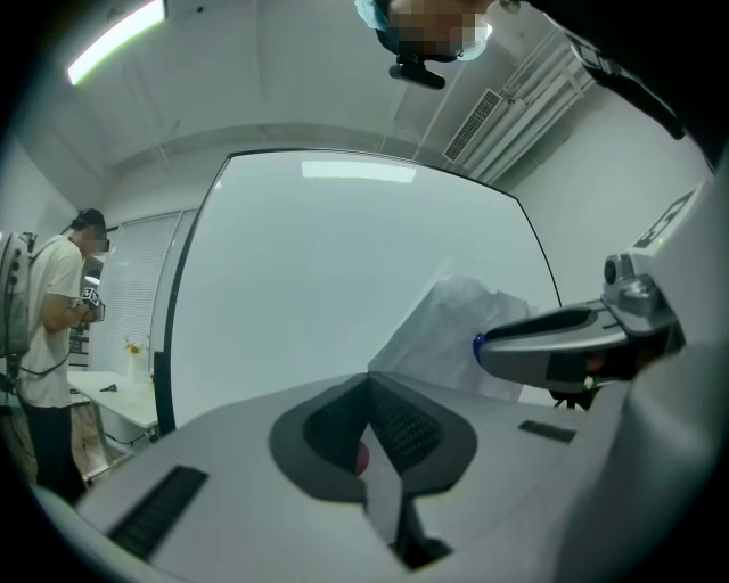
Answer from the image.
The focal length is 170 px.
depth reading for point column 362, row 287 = 0.314 m
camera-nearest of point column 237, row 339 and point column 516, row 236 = point column 237, row 339
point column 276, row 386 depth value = 0.236 m
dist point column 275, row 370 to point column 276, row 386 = 0.026 m
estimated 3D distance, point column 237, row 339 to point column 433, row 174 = 0.675 m
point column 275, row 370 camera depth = 0.243 m
